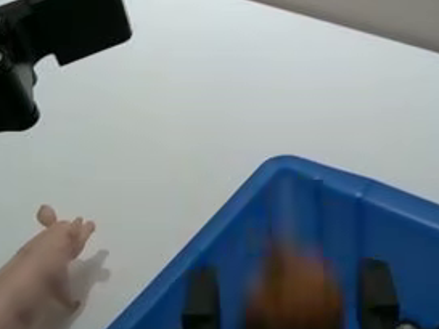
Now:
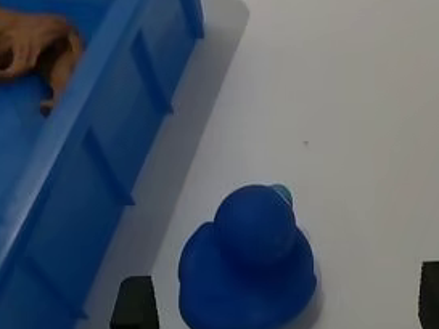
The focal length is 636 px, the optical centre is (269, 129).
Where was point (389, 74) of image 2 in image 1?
out of view
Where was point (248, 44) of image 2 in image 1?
out of view
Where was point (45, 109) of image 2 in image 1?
out of view
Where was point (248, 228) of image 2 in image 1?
out of view
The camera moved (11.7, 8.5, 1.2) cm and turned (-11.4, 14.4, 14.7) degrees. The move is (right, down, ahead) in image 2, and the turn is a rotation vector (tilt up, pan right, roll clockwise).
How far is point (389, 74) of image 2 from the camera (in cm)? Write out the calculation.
Same point in image 1: out of view, so can't triangulate
Depth by eye ≈ 28.6 cm
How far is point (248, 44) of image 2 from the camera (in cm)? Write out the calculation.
Same point in image 1: out of view, so can't triangulate
Depth by eye ≈ 30.3 cm
